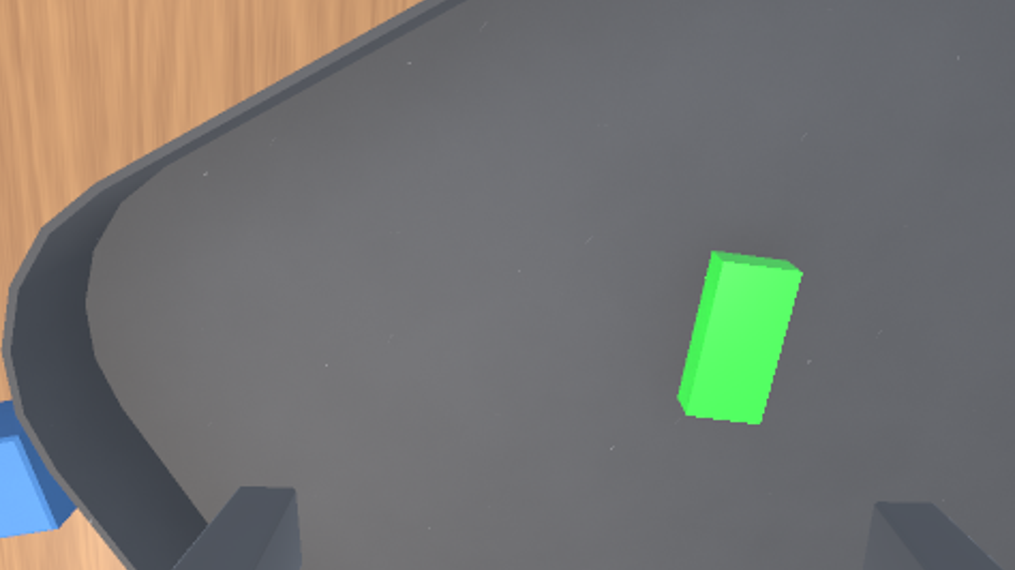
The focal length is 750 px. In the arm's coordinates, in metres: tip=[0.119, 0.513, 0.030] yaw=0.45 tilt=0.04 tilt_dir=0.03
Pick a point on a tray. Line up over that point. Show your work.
Tray: pixel (542, 286)
Spot straight below the gripper: (544, 327)
Gap right in the image ≈ -0.001 m
Gap up in the image ≈ 0.013 m
Image right, in the arm's axes = (cos(yaw), sin(yaw)) = (cos(0.45), sin(0.45)) = (0.900, 0.435)
Image up, in the arm's axes = (-sin(yaw), cos(yaw)) = (-0.435, 0.900)
Move = gap right * image right + gap up * image up = -0.001 * (0.900, 0.435) + 0.013 * (-0.435, 0.900) = (-0.007, 0.011) m
Goal = tip + move = (0.119, 0.513) + (-0.007, 0.011) = (0.112, 0.524) m
Distance to move = sqrt((-0.007)^2 + 0.011^2) = 0.013 m
Already lined up (within 0.02 m)? 0.013 < 0.02, so yes
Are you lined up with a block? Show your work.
Block: pixel (737, 337)
Spot straight below the gripper: (544, 327)
Gap right in the image ≈ 0.051 m
Gap up in the image ≈ 0.001 m
Image right, in the arm's axes = (cos(yaw), sin(yaw)) = (cos(0.45), sin(0.45)) = (0.900, 0.435)
Image up, in the arm's axes = (-sin(yaw), cos(yaw)) = (-0.435, 0.900)
Move = gap right * image right + gap up * image up = 0.051 * (0.900, 0.435) + 0.001 * (-0.435, 0.900) = (0.045, 0.023) m
Goal = tip + move = (0.119, 0.513) + (0.045, 0.023) = (0.164, 0.536) m
Distance to move = sqrt(0.045^2 + 0.023^2) = 0.051 m
Lined up (within 0.02 m)? 0.051 >= 0.02, so no
